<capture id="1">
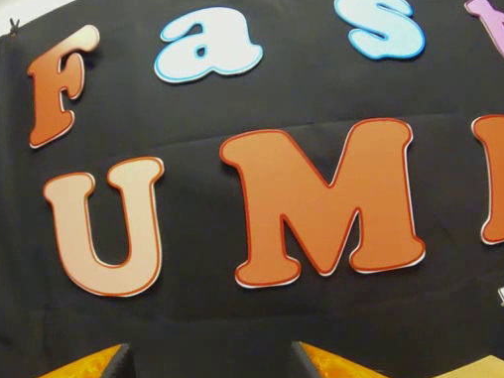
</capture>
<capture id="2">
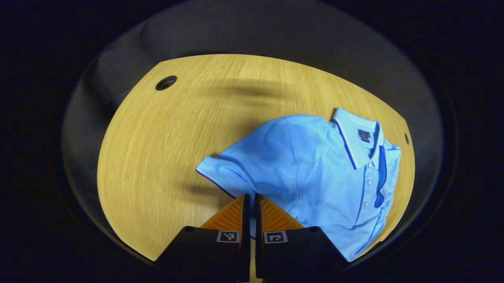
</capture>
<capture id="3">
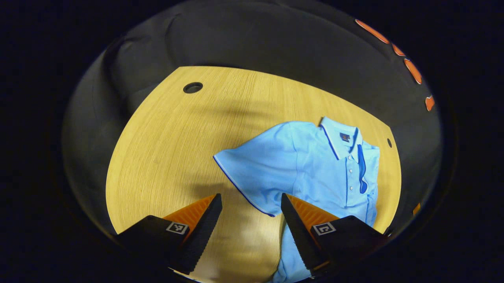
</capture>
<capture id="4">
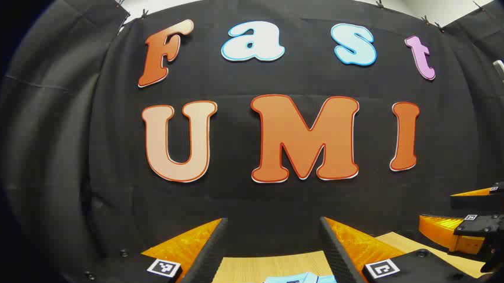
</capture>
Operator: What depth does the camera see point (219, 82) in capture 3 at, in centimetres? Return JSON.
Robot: {"answer_cm": 29.5}
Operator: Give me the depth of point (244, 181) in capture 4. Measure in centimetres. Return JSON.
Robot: {"answer_cm": 60.6}
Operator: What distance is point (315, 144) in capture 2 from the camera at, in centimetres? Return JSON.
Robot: {"answer_cm": 15.9}
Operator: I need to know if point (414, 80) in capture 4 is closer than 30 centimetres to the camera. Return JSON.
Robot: {"answer": false}
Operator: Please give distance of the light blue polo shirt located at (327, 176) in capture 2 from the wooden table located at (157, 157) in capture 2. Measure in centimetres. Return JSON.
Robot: {"answer_cm": 24.1}
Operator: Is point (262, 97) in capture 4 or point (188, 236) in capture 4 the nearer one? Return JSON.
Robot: {"answer": "point (188, 236) in capture 4"}
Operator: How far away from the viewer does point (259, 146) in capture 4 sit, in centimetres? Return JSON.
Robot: {"answer_cm": 60.4}
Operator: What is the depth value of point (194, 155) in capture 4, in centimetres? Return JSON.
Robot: {"answer_cm": 62.3}
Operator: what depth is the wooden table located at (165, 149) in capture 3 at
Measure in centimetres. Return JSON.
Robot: {"answer_cm": 19.6}
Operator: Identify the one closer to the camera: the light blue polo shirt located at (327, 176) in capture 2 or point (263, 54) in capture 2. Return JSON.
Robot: {"answer": "light blue polo shirt located at (327, 176) in capture 2"}
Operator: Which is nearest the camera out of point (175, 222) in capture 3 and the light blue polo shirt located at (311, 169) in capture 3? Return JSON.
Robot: {"answer": "point (175, 222) in capture 3"}
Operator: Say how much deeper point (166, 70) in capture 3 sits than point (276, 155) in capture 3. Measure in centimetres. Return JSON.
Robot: {"answer_cm": 9.0}
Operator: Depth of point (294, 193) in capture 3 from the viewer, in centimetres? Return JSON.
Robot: {"answer_cm": 19.4}
